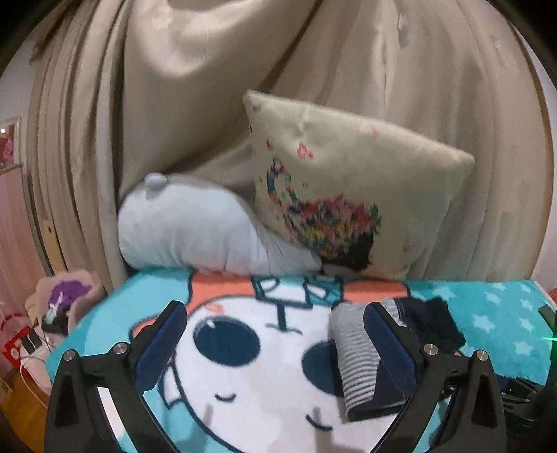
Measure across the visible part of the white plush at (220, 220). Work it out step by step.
True size ≈ 15.3 cm
Opposite edges: (217, 271), (222, 188)
Apparent size = √((222 - 217)² + (271 - 188)²) = 83 px
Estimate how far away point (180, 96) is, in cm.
28.8
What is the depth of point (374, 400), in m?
0.13
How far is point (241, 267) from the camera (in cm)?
37.6
